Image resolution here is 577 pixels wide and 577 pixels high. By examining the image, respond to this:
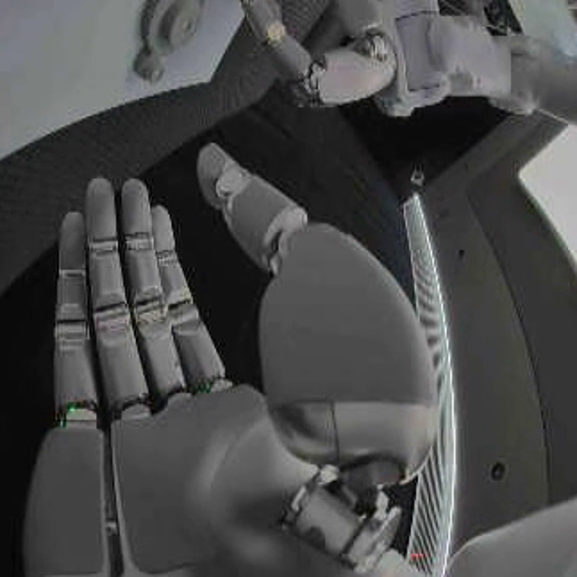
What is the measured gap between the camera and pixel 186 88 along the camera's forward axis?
0.782 feet

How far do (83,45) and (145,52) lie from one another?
0.204 feet

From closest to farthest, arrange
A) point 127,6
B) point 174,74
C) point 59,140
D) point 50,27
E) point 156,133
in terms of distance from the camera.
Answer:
point 50,27 < point 127,6 < point 59,140 < point 174,74 < point 156,133

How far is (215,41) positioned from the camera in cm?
21.0

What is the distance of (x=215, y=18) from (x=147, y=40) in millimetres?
106

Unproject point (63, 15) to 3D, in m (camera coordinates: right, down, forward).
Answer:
(-0.108, -0.111, 0.049)

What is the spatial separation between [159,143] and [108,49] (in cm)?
20.5

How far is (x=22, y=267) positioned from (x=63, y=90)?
0.563ft

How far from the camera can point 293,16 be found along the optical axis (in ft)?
1.143

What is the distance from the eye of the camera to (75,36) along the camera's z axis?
66 mm

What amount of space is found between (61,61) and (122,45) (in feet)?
0.167

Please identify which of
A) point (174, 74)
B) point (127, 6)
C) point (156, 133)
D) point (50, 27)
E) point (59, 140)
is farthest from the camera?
point (156, 133)

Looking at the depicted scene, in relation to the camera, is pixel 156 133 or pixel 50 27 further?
pixel 156 133

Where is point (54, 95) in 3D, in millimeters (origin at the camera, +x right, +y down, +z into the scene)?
(-141, -94, 78)

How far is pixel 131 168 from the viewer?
0.837 feet

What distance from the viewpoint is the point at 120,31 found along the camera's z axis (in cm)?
9.3

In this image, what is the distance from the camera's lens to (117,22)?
8.5 centimetres

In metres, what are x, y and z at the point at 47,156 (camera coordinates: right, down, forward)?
(-0.178, -0.076, 0.105)

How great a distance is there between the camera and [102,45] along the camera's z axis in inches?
3.47

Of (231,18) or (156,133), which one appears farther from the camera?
(156,133)

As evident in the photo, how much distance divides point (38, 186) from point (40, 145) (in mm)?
37

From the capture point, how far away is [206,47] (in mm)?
203

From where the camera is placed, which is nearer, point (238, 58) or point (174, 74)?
point (174, 74)
